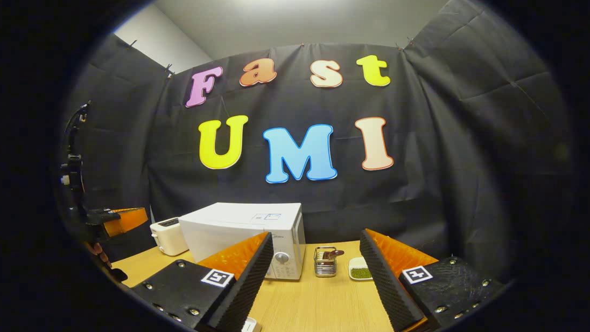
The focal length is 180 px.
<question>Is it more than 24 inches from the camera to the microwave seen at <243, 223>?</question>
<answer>no</answer>
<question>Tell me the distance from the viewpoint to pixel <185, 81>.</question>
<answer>Pixel <185, 81> sits 36.6 inches from the camera.</answer>
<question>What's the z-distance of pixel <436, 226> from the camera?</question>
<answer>Pixel <436, 226> appears at a camera distance of 24.5 inches.</answer>
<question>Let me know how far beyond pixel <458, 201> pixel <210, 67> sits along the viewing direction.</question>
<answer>Compared with pixel <458, 201>, pixel <210, 67> is farther from the lens by 15.6 inches.</answer>
